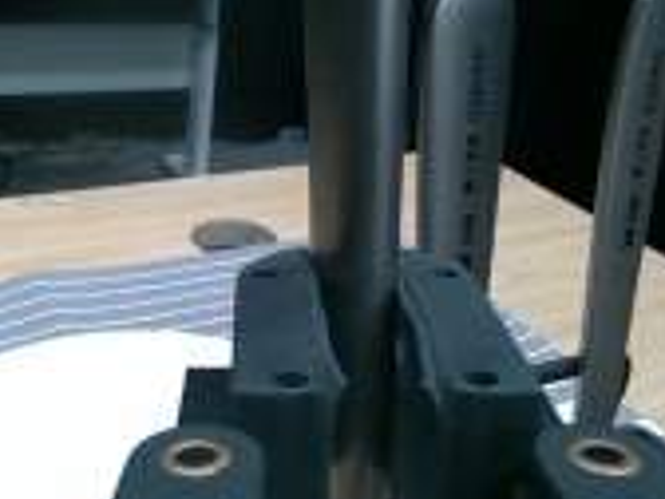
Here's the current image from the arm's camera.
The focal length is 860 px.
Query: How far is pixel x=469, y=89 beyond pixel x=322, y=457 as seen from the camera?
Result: roughly 2.6 cm
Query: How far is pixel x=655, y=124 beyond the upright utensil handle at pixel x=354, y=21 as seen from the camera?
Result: roughly 4.5 cm
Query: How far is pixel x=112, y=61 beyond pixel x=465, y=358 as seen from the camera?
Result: roughly 173.5 cm
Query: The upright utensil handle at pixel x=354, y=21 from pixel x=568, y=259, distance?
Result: roughly 46.1 cm
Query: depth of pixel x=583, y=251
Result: roughly 54.0 cm
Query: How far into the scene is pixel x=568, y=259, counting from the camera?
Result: roughly 52.6 cm
